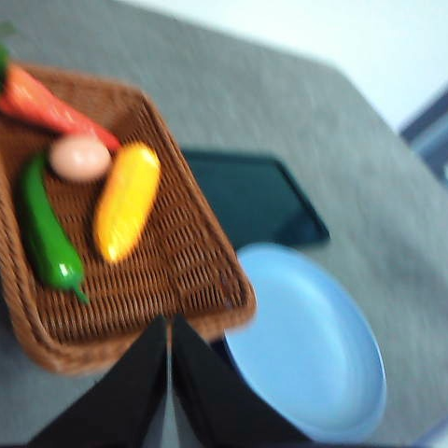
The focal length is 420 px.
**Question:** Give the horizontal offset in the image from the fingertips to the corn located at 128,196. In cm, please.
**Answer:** 3.7 cm left or so.

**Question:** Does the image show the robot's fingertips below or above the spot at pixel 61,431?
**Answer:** In the image, the robot's fingertips are above the spot at pixel 61,431.

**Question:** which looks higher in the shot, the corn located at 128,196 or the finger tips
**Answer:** In the shot, the corn located at 128,196 appears higher than the finger tips.

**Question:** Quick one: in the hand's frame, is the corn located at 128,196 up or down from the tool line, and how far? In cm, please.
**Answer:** In gripper coordinates, the vertical correction needed to align with the corn located at 128,196 is 3.5 cm down.

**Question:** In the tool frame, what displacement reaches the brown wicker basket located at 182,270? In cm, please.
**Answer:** Move the gripper 1.1 cm right, 10.6 cm down and 24.8 cm forward.

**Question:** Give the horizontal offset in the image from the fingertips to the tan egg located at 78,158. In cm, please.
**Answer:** 8.3 cm left or so.

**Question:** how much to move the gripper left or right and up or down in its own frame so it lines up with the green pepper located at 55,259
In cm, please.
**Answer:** The in-plane displacement from the gripper axis to the green pepper located at 55,259 amounts to 8.6 cm left and 6.3 cm down.

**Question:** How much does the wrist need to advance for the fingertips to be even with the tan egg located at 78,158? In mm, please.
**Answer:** 277 mm.

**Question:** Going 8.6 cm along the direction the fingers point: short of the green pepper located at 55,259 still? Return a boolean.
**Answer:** True

